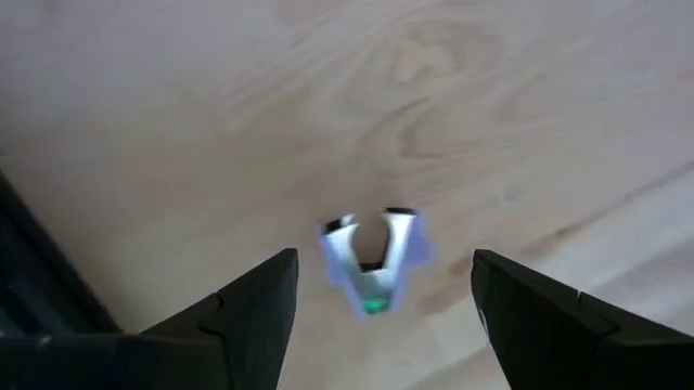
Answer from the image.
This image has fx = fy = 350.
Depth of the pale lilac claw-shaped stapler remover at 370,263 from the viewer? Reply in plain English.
161 millimetres from the camera.
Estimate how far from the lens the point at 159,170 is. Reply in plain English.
Close to 142 millimetres.
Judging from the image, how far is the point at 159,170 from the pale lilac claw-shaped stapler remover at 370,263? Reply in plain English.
98 millimetres
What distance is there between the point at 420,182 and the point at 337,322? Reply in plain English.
Around 80 millimetres, point to point.
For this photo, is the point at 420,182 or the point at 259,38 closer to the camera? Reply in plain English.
The point at 259,38 is in front.
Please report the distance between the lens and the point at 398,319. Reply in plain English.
The camera is 182 millimetres from the point at 398,319.
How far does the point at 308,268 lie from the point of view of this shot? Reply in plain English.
The depth is 165 millimetres.
